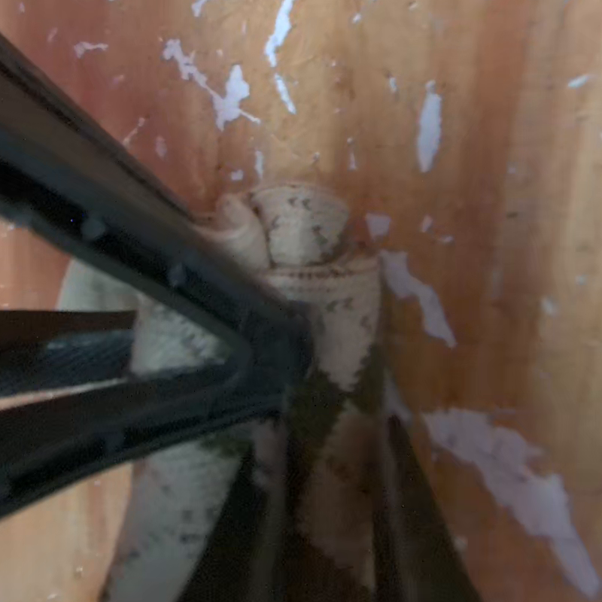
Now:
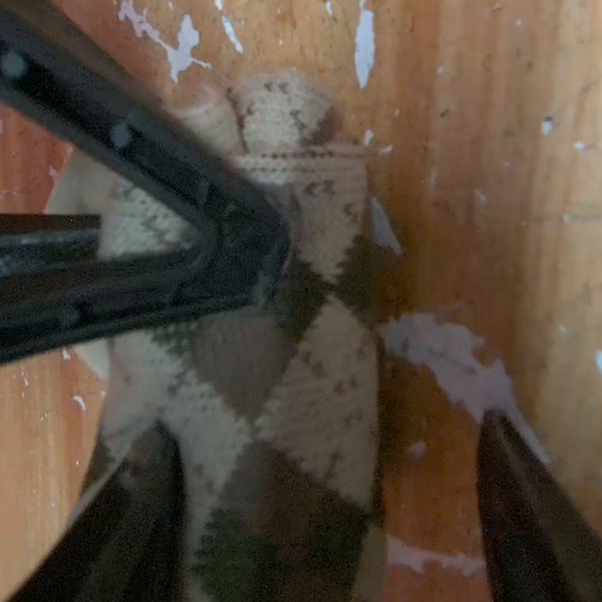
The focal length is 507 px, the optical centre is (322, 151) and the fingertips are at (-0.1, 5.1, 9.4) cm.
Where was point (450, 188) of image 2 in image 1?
[513, 292]
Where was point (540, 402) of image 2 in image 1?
[598, 526]
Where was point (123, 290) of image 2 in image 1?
[166, 410]
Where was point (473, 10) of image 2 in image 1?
[554, 113]
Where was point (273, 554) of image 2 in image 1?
out of view
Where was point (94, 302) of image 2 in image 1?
[140, 424]
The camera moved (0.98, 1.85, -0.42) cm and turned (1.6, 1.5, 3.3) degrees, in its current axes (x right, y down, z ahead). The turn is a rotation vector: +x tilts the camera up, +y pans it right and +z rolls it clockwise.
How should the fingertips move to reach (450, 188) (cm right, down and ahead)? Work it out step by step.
Match in image 1: (513, 292)
Lens distortion: small
Without the rotation = (513, 292) rotated by (-1.6, -1.5, -3.3) degrees = (508, 295)
Parallax in y = 295 - 188 = 107 px
Pixels from centre = 295 - 151 = 144 px
Depth = (focal length × move down - pixels from centre × move ahead) / parallax = (507 × 1.85 - 144 × (-0.42)) / 107 = (937.95 - (-60.48)) / 107 = 998.43 / 107 = 9.3 cm
Right of the camera = (x - centre x) × depth / focal length = (450 - 322) × 9.3 / 507 = 2.3 cm
Down from the camera = (y - centre y) × depth / focal length = (188 - 151) × 9.3 / 507 = 0.7 cm
Offset = (right, down, depth) - fingertips = (2.3, 0.7, 9.3) - (-0.1, 5.1, 9.4) = (2.4, -4.4, -0.1) cm
Would closing now pinch that exact spot? no
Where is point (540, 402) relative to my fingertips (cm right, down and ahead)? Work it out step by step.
Match in image 1: (598, 526)
Lens distortion: small
Without the rotation = (598, 526) rotated by (-1.6, -1.5, -3.3) degrees = (608, 526)
Parallax in y = 526 - 402 = 124 px
Pixels from centre = 526 - 151 = 375 px
Depth = (focal length × move down - pixels from centre × move ahead) / parallax = (507 × 1.85 - 375 × (-0.42)) / 124 = (937.95 - (-157.5)) / 124 = 1095.45 / 124 = 8.8 cm
Right of the camera ≈ 3.8 cm
Down from the camera ≈ 4.1 cm
Offset = (right, down, depth) - fingertips = (3.8, 4.1, 8.8) - (-0.1, 5.1, 9.4) = (3.9, -1.0, -0.6) cm
Would closing now pinch that exact spot? maybe
